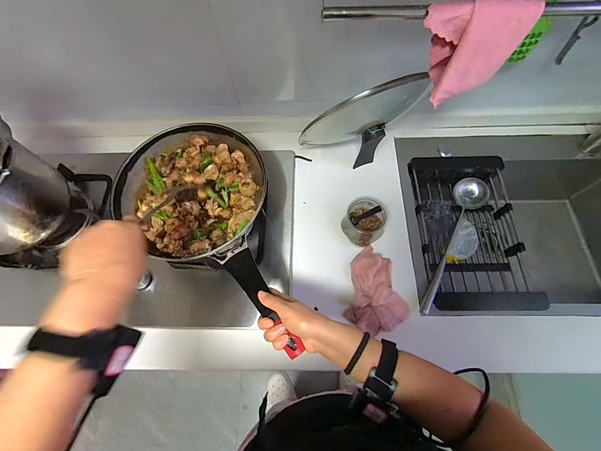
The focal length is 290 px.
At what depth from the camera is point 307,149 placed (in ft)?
2.486

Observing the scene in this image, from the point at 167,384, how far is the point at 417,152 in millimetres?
1394

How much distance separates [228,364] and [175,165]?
1.424 feet

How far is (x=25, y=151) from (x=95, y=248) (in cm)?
45.6

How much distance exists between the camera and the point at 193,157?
64.1cm

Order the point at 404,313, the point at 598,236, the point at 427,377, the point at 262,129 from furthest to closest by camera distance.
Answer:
the point at 598,236 → the point at 262,129 → the point at 404,313 → the point at 427,377

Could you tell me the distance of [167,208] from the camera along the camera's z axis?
614 mm

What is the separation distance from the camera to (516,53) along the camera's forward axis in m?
0.544

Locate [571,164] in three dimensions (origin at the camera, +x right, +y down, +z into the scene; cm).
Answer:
(84.1, -18.8, 89.4)

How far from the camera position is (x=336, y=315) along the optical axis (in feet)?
1.973

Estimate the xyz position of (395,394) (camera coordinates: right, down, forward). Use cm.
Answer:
(12.4, 22.0, 37.4)

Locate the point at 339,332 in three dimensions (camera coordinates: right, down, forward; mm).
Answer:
(53, 147, 394)

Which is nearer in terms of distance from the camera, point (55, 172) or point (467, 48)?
point (467, 48)

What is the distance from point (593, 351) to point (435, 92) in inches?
25.49

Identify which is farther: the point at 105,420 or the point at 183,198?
the point at 105,420

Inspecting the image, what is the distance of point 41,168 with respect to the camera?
60.3 cm

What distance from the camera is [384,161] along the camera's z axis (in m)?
0.739

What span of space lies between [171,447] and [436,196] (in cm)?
142.8

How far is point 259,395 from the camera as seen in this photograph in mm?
1228

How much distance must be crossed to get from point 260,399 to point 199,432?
28.3cm

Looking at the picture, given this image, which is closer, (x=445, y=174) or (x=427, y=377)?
(x=427, y=377)

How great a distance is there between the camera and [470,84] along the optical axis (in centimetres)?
41.9

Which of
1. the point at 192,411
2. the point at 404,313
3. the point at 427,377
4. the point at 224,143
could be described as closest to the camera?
the point at 427,377
